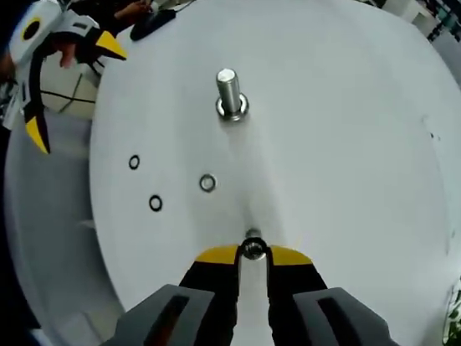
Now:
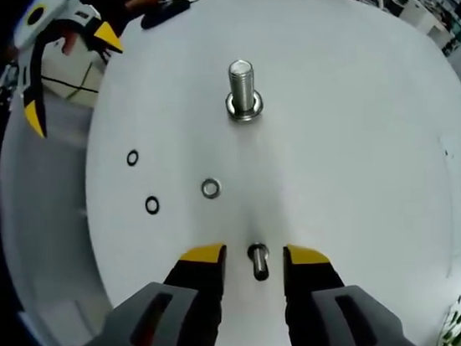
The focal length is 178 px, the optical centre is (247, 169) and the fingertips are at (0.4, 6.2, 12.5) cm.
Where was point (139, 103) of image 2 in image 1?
[137, 111]
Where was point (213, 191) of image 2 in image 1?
[210, 185]
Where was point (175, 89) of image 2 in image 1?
[169, 96]
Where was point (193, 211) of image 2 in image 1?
[193, 206]
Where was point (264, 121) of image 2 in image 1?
[252, 119]
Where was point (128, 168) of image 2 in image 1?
[130, 172]
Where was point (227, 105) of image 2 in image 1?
[217, 108]
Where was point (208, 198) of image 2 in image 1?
[206, 192]
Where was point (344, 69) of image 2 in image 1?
[325, 64]
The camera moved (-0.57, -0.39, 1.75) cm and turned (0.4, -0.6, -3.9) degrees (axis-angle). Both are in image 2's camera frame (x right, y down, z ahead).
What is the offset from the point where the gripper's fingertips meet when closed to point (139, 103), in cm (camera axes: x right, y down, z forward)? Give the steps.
In image 1: (137, 111)
Lens distortion: too large to triangulate
Depth by eye ≈ 18.8 cm
Right of the camera ≈ -13.9 cm
Down from the camera ≈ -8.6 cm
Offset = (right, down, depth) - fingertips = (-13.9, -8.6, 18.8) - (0.4, 6.2, 12.5) = (-14.3, -14.8, 6.3) cm
Would the fingertips close on that exact spot? no
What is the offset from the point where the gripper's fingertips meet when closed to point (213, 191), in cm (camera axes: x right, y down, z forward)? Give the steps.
In image 1: (210, 185)
Lens distortion: small
Without the rotation = (210, 185) rotated by (-0.4, 0.6, 3.9) degrees = (211, 184)
Shift in y = 184 - 191 = -7 px, too small to triangulate
Depth by eye ≈ 16.3 cm
Right of the camera = (x - centre x) · depth / focal length = (213 - 247) · 16.3 / 178 = -3.1 cm
Down from the camera = (y - centre y) · depth / focal length = (191 - 169) · 16.3 / 178 = 2.0 cm
Offset = (right, down, depth) - fingertips = (-3.1, 2.0, 16.3) - (0.4, 6.2, 12.5) = (-3.5, -4.2, 3.8) cm
Would the fingertips close on that exact spot? no
